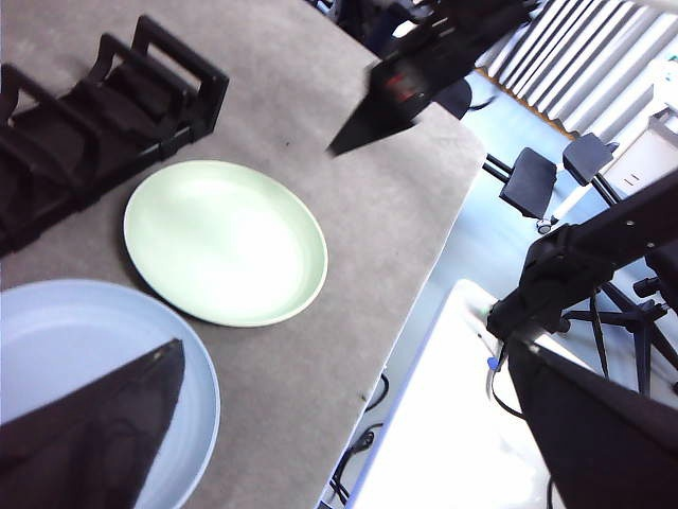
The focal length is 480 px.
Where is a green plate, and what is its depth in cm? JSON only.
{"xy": [222, 239], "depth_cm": 49.6}
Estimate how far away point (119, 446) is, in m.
0.099
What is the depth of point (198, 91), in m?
0.541
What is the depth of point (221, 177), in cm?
53.5
